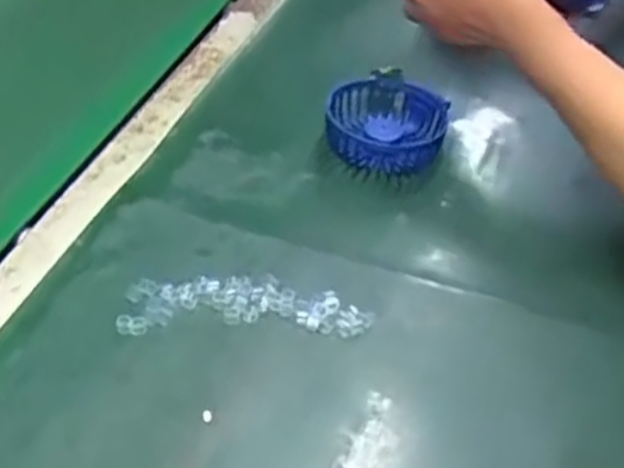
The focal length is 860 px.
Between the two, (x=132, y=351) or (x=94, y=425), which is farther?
(x=132, y=351)

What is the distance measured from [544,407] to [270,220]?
0.204 m

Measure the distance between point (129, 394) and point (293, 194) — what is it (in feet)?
0.642

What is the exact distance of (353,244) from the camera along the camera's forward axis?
541 millimetres

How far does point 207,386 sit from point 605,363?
8.70 inches

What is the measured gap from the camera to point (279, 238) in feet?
1.755

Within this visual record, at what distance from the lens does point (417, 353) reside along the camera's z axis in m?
0.480

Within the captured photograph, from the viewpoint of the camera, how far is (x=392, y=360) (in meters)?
0.475

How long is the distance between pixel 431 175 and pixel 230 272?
17.0 centimetres

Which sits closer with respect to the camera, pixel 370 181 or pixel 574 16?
pixel 370 181

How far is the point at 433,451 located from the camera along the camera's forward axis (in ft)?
1.433

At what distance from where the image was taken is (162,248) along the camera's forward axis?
1.735 ft

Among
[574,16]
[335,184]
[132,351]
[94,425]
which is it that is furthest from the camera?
[574,16]

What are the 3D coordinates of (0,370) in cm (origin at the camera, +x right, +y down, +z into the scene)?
(-15.9, 7.0, 44.1)

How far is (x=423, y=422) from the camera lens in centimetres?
45.0

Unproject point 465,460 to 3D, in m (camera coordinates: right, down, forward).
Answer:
(0.078, 0.114, 0.434)

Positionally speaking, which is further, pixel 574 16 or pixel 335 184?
pixel 574 16

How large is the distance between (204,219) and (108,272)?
2.99 inches

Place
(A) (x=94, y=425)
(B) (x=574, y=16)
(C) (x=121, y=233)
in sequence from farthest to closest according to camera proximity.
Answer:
(B) (x=574, y=16)
(C) (x=121, y=233)
(A) (x=94, y=425)

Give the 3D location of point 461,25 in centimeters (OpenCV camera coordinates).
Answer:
(10.7, -14.9, 61.4)

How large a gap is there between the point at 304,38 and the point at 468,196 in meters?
0.252

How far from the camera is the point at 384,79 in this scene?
0.668 m

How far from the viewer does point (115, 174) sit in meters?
0.585
